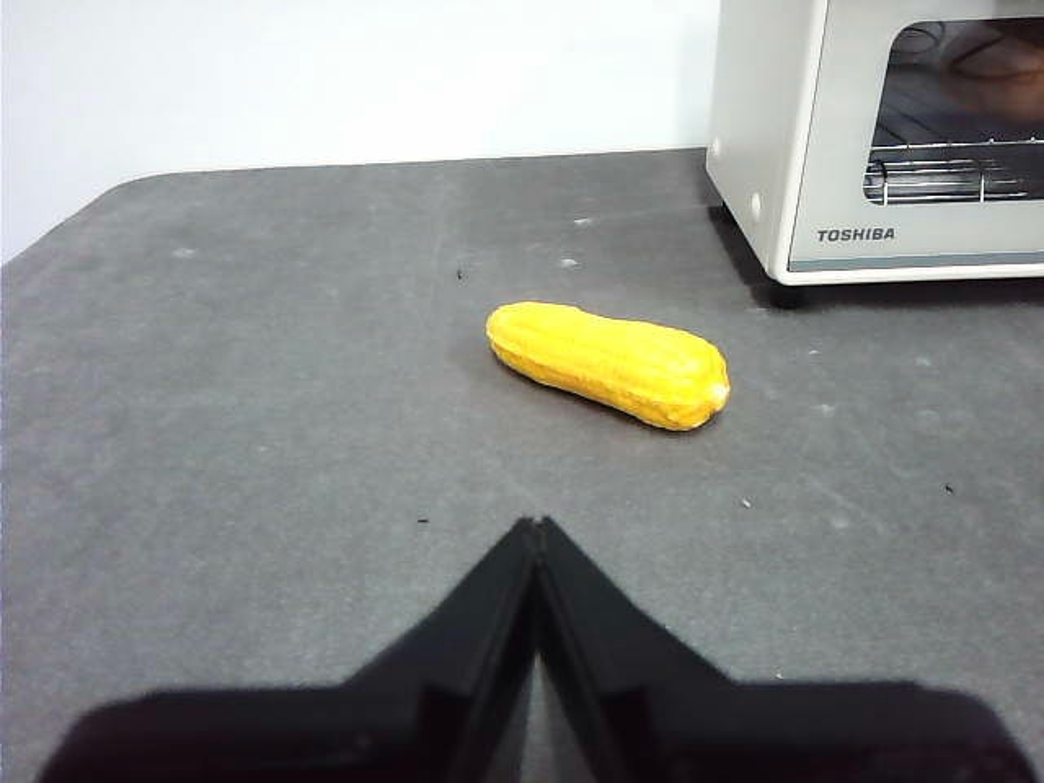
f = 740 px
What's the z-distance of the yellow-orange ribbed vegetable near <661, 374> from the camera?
The depth is 0.327m.
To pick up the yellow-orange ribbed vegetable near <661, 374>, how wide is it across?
0.039m or so.
